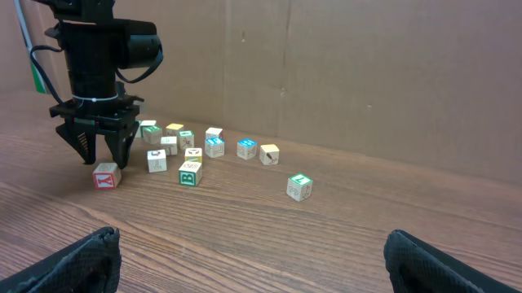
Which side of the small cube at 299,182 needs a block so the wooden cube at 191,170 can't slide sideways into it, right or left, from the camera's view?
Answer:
Left
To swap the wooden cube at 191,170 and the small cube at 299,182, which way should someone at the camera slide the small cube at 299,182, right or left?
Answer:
Left
